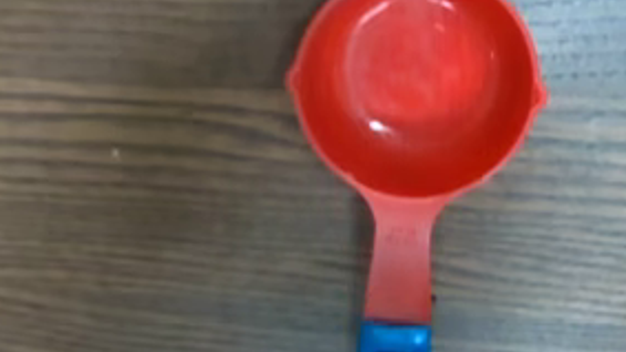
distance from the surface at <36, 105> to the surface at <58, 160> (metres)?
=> 0.019 m
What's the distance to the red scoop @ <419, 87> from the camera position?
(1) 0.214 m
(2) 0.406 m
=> 1
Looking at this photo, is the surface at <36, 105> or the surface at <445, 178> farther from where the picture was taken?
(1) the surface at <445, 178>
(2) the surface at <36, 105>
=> 2
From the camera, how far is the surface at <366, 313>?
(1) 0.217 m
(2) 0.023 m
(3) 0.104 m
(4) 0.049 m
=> 1
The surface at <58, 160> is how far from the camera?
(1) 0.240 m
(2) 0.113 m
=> 1
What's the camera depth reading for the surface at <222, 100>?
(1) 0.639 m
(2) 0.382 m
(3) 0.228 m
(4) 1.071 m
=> 3
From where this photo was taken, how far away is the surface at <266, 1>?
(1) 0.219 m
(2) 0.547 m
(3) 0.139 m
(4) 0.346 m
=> 1
